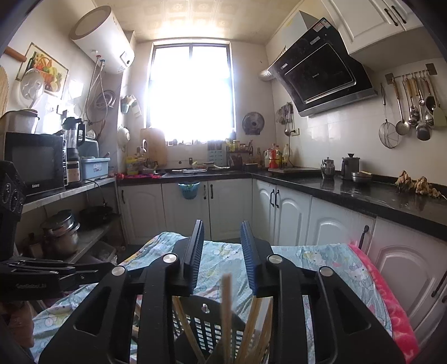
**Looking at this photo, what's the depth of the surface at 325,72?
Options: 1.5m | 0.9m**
0.9m

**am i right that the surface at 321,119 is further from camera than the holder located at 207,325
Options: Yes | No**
Yes

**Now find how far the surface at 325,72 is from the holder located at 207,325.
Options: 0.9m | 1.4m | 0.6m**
1.4m

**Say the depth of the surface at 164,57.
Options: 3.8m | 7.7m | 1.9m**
1.9m

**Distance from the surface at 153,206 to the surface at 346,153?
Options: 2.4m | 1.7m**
1.7m

